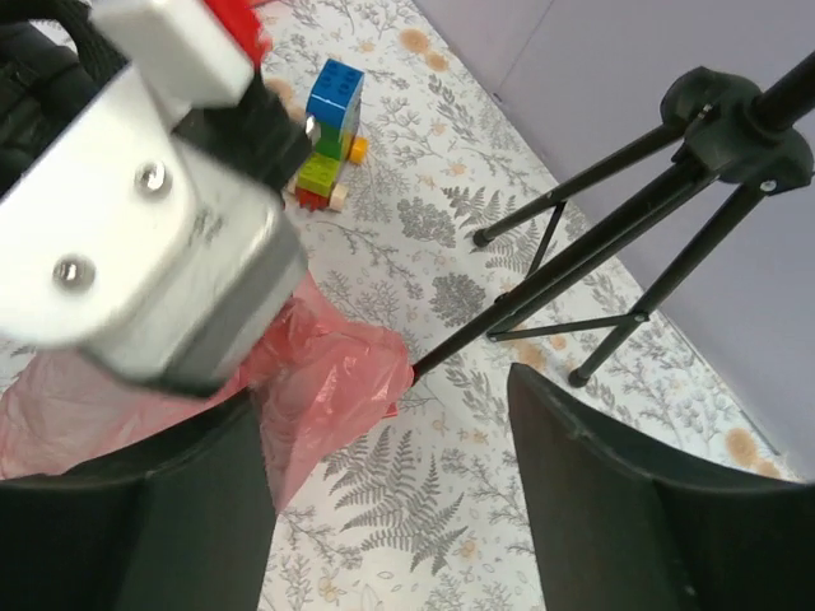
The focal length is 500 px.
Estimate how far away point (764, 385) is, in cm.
53.7
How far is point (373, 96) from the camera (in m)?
0.581
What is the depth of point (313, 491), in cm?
41.4
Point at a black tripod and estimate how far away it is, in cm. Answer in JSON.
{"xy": [743, 143], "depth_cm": 21.9}
